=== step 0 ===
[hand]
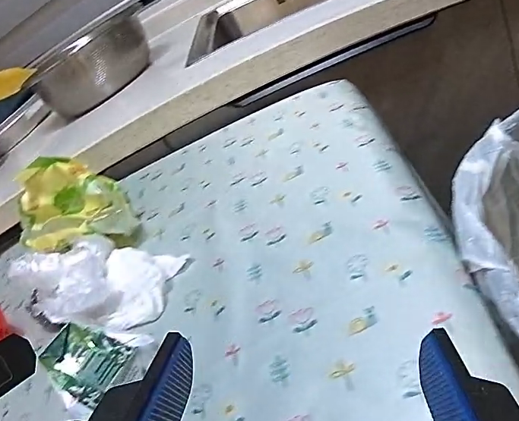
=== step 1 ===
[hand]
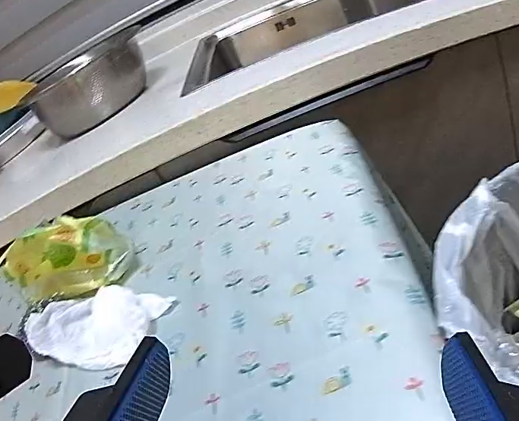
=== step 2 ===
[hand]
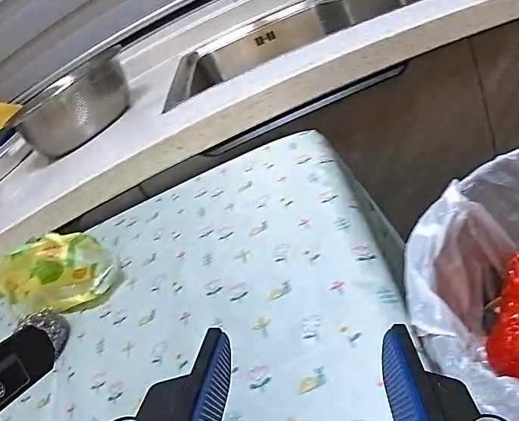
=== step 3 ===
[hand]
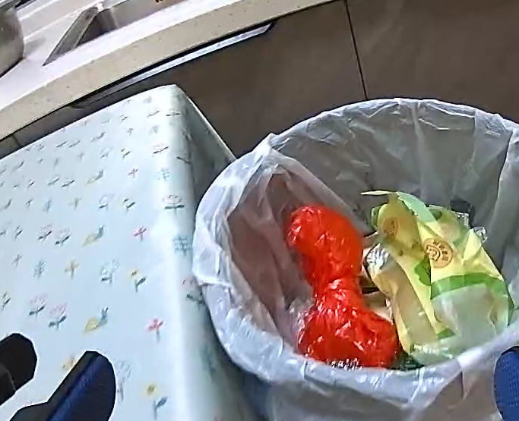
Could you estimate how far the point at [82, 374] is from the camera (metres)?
0.103 m
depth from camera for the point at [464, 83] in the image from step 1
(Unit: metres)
0.591 m
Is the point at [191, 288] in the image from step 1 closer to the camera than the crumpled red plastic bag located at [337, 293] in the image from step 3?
no
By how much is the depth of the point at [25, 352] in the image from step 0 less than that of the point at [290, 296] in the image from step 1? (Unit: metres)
0.185 m
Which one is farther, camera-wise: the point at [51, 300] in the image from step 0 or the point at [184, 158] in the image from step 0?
the point at [184, 158] in the image from step 0
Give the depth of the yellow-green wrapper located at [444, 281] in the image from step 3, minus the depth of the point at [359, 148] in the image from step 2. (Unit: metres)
-0.392 m
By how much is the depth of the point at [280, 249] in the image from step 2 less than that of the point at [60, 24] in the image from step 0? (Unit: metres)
0.672 m
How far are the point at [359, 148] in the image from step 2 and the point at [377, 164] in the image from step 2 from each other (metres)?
0.040 m
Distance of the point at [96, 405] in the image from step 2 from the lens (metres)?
0.356 m
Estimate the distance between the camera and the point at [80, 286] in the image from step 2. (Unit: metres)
0.482 m
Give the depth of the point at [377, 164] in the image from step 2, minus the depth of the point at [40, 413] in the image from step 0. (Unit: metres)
0.314 m
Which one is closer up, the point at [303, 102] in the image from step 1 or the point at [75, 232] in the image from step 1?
the point at [75, 232] in the image from step 1
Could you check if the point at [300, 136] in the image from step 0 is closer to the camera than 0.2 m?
no
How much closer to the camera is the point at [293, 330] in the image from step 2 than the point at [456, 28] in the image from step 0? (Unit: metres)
0.237 m
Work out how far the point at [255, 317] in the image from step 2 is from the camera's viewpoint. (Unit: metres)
0.357 m
